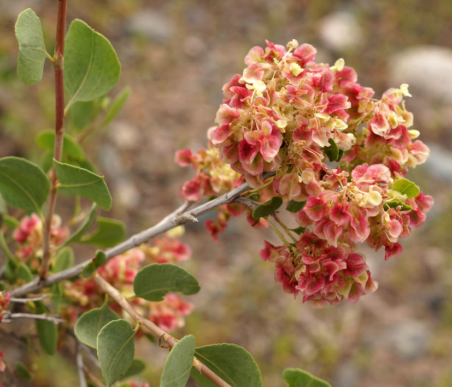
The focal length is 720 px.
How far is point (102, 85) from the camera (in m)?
0.204
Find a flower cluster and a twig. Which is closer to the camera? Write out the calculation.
Flower cluster: at (297, 153), depth ≈ 17.6 cm
Twig: at (135, 239), depth ≈ 20.9 cm
Depths: 17.6 < 20.9
Closer to the camera: flower cluster
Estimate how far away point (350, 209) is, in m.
0.173
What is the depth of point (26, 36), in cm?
18.0
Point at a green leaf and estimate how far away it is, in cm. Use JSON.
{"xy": [88, 63], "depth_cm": 20.3}
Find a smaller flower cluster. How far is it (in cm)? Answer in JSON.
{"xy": [363, 209], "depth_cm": 17.2}
